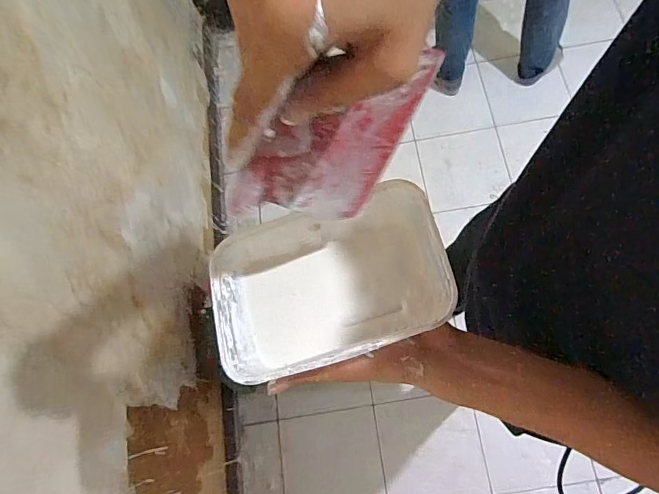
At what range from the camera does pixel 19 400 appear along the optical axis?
25.21 inches

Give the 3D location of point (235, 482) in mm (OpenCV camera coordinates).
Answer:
(-269, 683, 1241)

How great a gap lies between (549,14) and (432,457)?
5.080ft

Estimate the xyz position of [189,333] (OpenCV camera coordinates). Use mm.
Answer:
(-366, 232, 1172)

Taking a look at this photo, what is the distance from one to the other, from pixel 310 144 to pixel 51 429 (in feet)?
2.254

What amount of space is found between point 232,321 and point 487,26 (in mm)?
1833

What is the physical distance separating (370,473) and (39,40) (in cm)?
126.4

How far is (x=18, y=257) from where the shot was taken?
2.232ft

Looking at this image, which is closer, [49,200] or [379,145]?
[379,145]

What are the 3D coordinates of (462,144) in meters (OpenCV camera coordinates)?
(0.483, -0.369, 1.551)

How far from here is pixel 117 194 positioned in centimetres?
97.3

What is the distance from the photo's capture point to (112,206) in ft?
3.122

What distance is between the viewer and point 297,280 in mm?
362

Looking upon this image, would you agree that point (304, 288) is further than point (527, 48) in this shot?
No

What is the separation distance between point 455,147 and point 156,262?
3.491 ft

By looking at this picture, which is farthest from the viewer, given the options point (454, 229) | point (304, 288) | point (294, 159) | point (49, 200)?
point (454, 229)

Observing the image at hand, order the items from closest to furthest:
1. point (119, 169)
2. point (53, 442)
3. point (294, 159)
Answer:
point (294, 159)
point (53, 442)
point (119, 169)

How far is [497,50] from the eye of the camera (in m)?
1.703

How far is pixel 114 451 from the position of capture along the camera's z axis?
2.605ft

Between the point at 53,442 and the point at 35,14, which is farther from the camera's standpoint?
the point at 35,14

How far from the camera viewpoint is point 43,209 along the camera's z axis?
755 mm

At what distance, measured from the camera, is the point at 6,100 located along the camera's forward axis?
2.395ft

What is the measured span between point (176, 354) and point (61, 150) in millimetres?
518
